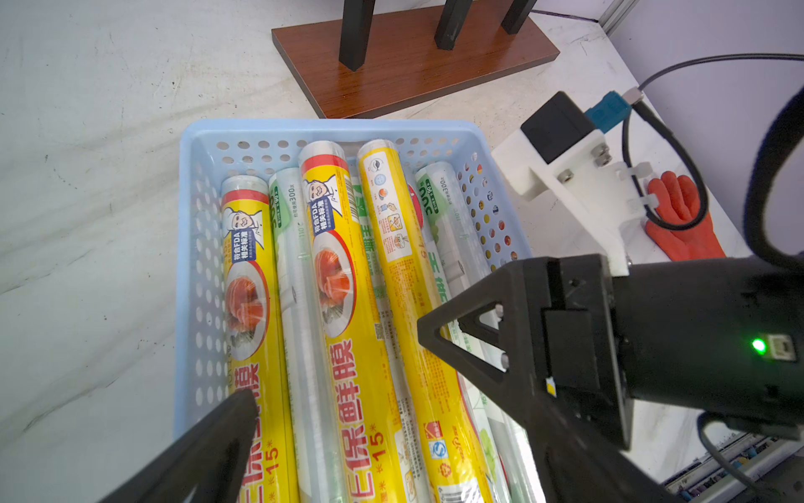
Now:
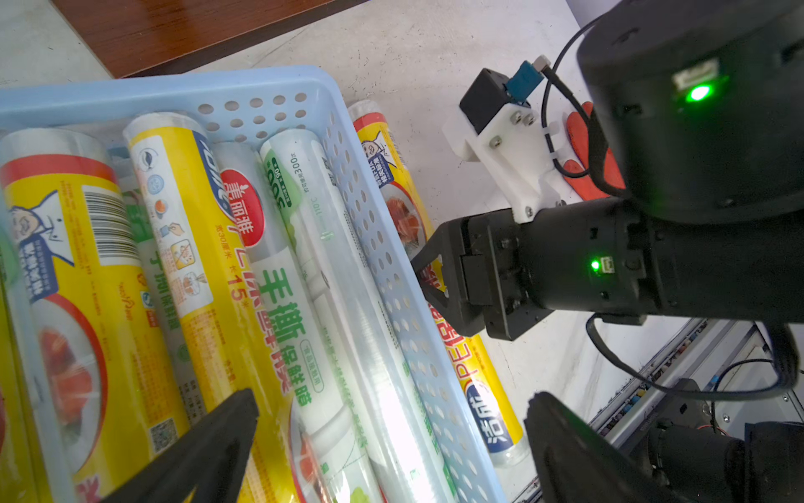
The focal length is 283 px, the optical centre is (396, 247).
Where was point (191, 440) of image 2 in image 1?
on the gripper
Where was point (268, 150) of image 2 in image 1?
[423, 174]
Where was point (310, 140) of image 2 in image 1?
[452, 170]
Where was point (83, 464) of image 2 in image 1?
[342, 331]
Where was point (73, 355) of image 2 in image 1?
[341, 266]
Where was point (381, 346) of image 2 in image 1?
hidden
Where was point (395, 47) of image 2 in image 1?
[500, 116]
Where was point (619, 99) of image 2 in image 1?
moved
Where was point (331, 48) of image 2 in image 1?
[455, 114]
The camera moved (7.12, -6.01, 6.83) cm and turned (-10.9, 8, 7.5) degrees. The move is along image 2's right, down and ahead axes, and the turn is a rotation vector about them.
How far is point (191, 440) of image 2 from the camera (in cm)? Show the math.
Match in image 1: it moves with the camera, so can't triangulate
Estimated depth ≈ 7.0 cm
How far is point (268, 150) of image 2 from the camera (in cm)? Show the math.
Match in image 1: (423, 174)
Lens distortion: small
With the camera's turn undone = (423, 174) rotated by (10.9, -8, -7.5) degrees = (370, 113)
Disparity in x = 370 - 268 = 102 px
Pixels from centre = 370 - 396 = -26 px
Depth = (focal length × move right - pixels from centre × move ahead) / disparity = (283 × 7.12 - (-26) × 6.83) / 102 = (2014.96 - (-177.58)) / 102 = 2192.54 / 102 = 21.5 cm
